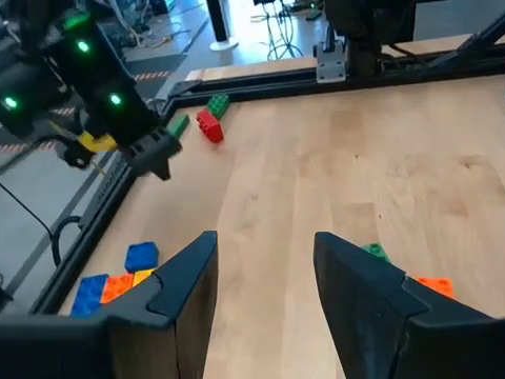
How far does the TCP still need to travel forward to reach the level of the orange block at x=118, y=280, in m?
Close to 0.219 m.
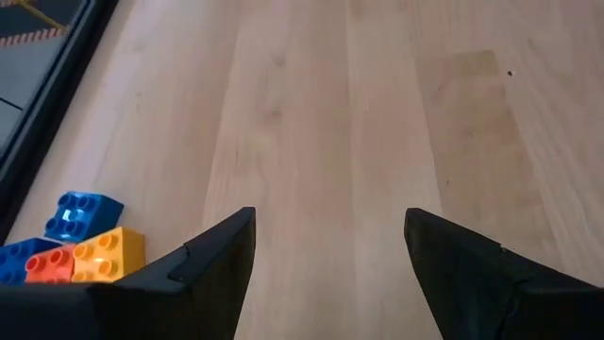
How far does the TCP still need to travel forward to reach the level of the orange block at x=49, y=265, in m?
Close to 0.051 m.
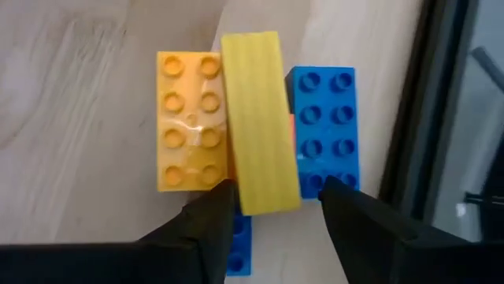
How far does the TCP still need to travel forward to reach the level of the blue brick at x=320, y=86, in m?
Close to 0.026 m.
